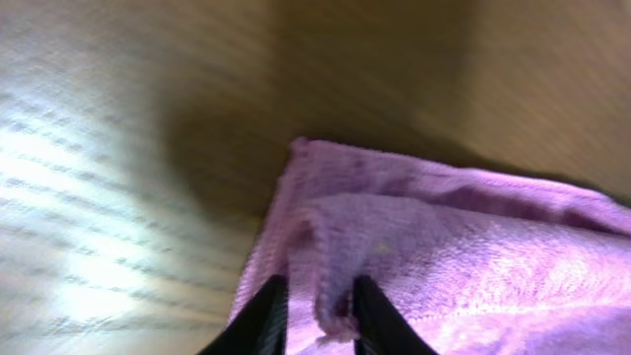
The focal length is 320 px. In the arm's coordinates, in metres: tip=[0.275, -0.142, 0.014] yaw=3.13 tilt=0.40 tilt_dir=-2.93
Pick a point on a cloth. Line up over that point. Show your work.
Cloth: at (491, 250)
Where the gripper would land: (303, 272)
Offset right in the picture ≈ 0.075 m
Offset up in the picture ≈ -0.005 m (measured parallel to the ground, though from here the point appears above the landing spot)
Picture right, in the arm's axes = (cos(yaw), sin(yaw)) = (cos(3.13), sin(3.13)) = (-1.000, 0.012)
Picture up, in the arm's axes = (-sin(yaw), cos(yaw)) = (-0.012, -1.000)
Move = offset right × picture right + offset up × picture up = 0.075 × (-1.000, 0.012) + (-0.005) × (-0.012, -1.000) = (-0.075, 0.006) m
New position = tip + move = (0.275, -0.142) + (-0.075, 0.006) = (0.200, -0.136) m
Distance to move = √((-0.075)² + 0.006²) = 0.075 m
Lined up to begin with (within 0.02 m)? 0.075 ≥ 0.02, so no
